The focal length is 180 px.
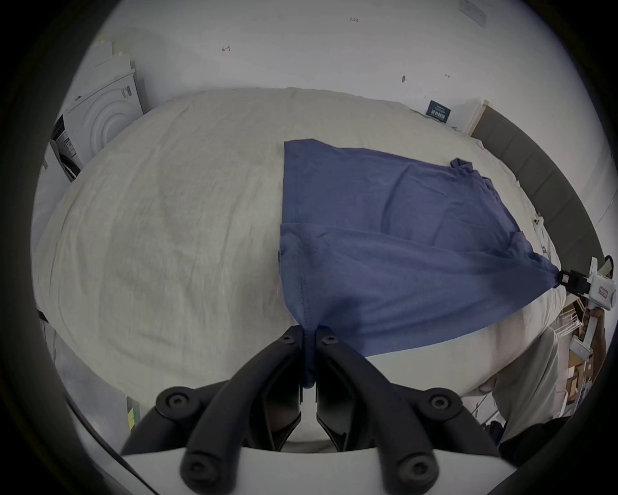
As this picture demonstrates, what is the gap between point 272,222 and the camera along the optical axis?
22.1 cm

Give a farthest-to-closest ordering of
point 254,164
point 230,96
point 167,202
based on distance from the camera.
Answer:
point 230,96, point 254,164, point 167,202

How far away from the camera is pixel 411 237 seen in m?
0.229

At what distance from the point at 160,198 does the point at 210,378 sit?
0.272 m

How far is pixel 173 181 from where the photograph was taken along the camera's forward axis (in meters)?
0.245

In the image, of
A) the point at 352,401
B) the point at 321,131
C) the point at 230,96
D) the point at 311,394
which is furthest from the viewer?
the point at 230,96

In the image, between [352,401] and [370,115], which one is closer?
[352,401]

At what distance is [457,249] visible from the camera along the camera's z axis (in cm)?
23.0

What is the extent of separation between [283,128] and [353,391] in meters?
0.445

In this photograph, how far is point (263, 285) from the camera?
18.0cm

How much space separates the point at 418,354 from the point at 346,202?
21.3 cm

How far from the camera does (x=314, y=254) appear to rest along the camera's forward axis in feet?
0.613

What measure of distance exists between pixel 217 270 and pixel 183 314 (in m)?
0.062

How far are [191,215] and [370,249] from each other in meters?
0.237

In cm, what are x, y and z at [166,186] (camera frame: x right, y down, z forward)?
(-24.4, -10.5, 23.8)

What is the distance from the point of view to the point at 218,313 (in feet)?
0.524

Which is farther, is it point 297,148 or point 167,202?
point 297,148

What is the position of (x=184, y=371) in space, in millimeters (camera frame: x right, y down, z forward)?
(-123, 121, 125)

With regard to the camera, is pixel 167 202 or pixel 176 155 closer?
pixel 167 202

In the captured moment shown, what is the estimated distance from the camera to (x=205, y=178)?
0.252 meters

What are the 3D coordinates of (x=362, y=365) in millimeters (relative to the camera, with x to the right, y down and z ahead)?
(22, 50, 66)

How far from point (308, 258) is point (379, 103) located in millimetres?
930

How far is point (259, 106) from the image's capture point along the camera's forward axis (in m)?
0.444
